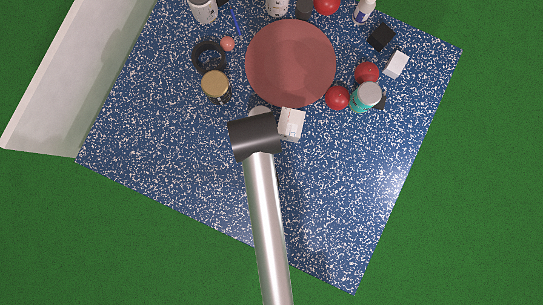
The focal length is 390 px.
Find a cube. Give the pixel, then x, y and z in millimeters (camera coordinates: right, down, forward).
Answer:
[380, 37], at (311, -328, 1095)

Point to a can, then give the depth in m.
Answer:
[216, 87], 1.018 m

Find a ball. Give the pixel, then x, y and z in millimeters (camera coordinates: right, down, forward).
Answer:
[227,43], at (-125, -310, 1098)

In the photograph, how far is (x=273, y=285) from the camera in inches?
20.76

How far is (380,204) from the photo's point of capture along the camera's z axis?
1.108 meters

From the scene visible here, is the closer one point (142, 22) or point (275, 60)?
point (275, 60)

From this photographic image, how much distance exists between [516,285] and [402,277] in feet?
1.792

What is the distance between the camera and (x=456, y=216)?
185.0 centimetres

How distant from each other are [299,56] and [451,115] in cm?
110.6

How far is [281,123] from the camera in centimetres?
100.2

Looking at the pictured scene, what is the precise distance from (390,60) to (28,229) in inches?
69.59

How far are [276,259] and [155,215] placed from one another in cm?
143.3

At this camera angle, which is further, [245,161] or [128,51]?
[128,51]

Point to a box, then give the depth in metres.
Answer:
[396, 64], 1.097 metres

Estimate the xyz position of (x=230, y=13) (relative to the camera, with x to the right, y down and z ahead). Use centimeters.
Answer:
(-12.2, -41.5, 114.8)

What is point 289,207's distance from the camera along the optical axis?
1104 mm

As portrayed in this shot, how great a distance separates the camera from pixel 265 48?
3.720ft

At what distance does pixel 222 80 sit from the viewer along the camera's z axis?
1.020 m

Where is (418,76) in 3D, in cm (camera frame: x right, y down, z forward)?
(43.5, -22.5, 114.0)

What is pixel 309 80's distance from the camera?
113.1 cm

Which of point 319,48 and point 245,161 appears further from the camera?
point 319,48
